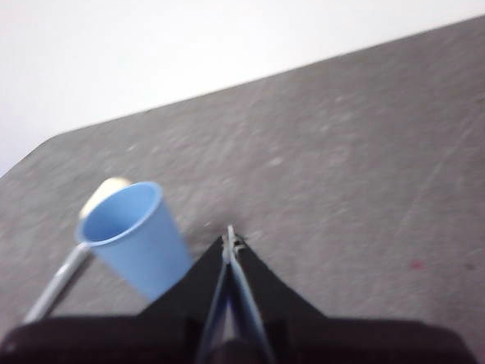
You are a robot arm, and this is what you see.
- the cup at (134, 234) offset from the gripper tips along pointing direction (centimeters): 15.4
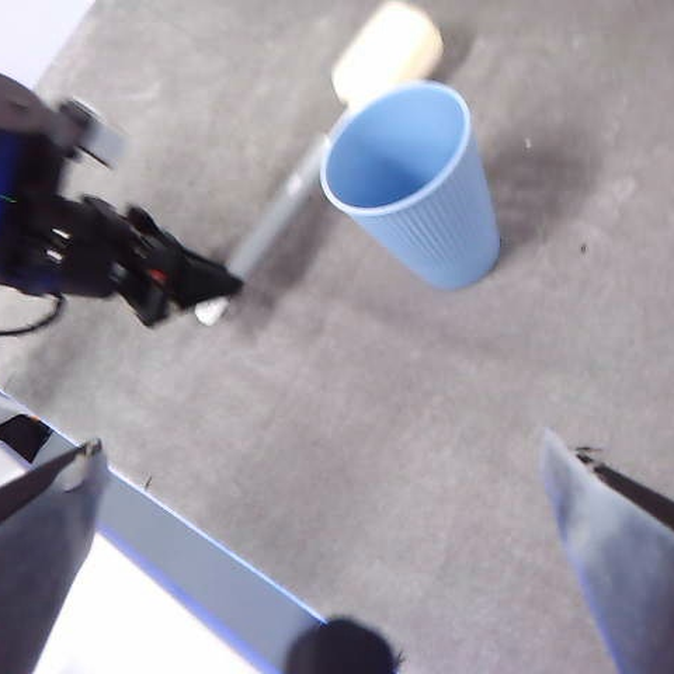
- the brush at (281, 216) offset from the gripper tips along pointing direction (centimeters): 37.5
